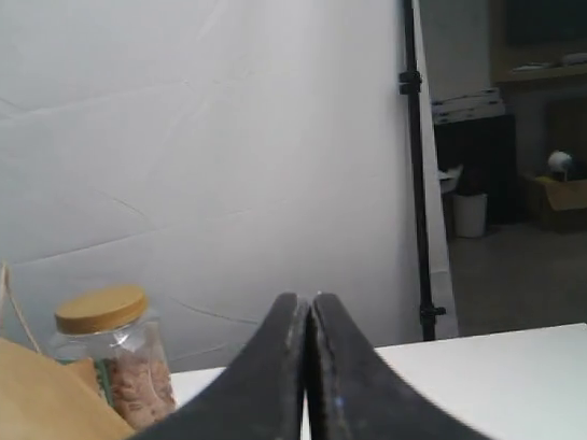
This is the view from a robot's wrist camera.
Compute the norm of the vector from the point at (x=554, y=268) to the point at (x=30, y=238).
A: 4.429 m B: 1.742 m C: 2.778 m D: 7.062 m
Answer:
C: 2.778 m
Compute the norm of the vector from the point at (x=365, y=414) to the point at (x=511, y=351).
A: 0.696 m B: 1.359 m C: 5.179 m D: 2.653 m
Answer:
A: 0.696 m
Compute the norm of the vector from the point at (x=291, y=113) to the point at (x=507, y=207).
A: 0.969 m B: 3.254 m C: 5.962 m D: 1.776 m
Answer:
B: 3.254 m
Seen from the camera, which is farther off, the point at (x=554, y=268) or the point at (x=291, y=113)?
A: the point at (x=554, y=268) B: the point at (x=291, y=113)
Answer:
A: the point at (x=554, y=268)
Estimate how far from the lens the point at (x=511, y=351) is.
A: 0.692 m B: 0.981 m C: 0.488 m
Answer:
A: 0.692 m
